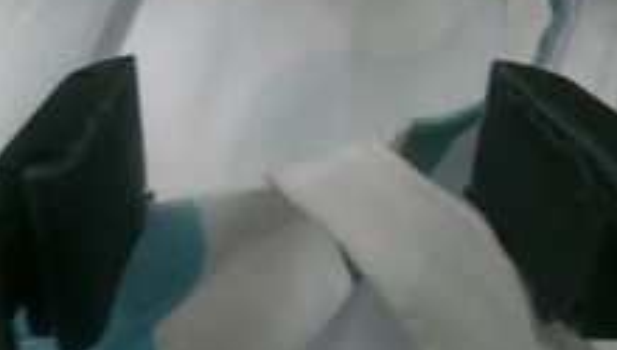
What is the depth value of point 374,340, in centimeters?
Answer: Close to 18.3 centimeters.
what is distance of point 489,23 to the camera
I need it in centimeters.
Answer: Looks like 22.4 centimeters.
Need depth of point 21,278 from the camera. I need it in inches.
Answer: Around 3.1 inches.
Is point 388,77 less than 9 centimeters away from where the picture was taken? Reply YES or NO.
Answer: NO
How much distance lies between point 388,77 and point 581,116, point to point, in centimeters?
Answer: About 13.2 centimeters.
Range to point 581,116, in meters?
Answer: The depth is 0.090 meters.
